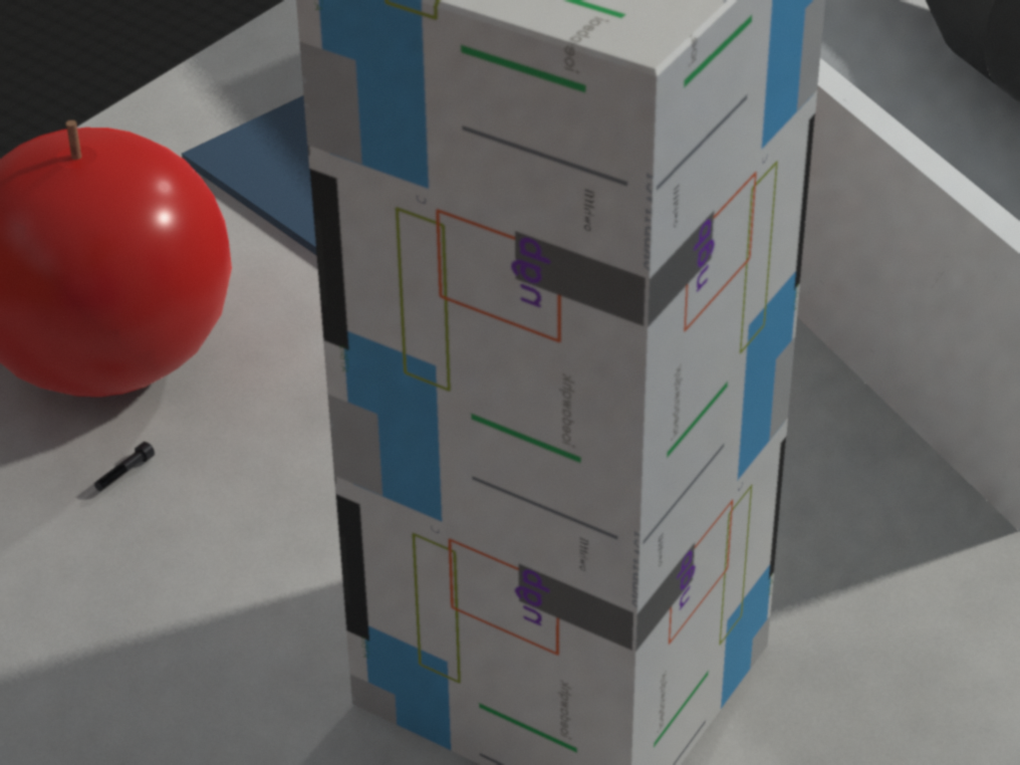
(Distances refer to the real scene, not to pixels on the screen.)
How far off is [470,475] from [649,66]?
11.2 centimetres

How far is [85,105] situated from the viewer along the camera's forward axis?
6.565 ft

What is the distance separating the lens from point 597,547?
444mm

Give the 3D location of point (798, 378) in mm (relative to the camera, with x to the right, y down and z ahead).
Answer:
(77, -1, 610)

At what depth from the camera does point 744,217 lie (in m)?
0.426

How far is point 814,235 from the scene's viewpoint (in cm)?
60.8

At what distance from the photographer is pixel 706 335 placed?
16.91 inches

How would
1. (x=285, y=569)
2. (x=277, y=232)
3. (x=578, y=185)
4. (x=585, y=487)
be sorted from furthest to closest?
(x=277, y=232) → (x=285, y=569) → (x=585, y=487) → (x=578, y=185)

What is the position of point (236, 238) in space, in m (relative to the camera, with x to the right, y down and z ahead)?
(-0.079, -0.042, 0.661)

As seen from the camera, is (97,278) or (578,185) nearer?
(578,185)

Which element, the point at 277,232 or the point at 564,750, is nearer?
the point at 564,750

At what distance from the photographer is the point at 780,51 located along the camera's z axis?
1.355 ft

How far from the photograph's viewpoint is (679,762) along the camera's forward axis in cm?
50.6

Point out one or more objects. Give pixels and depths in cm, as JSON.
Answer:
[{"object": "bolt", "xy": [126, 465], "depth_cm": 58.1}]

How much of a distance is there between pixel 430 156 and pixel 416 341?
44mm

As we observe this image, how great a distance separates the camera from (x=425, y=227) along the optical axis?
419 mm

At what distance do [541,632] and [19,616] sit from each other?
5.72 inches

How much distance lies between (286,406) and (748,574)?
154 mm
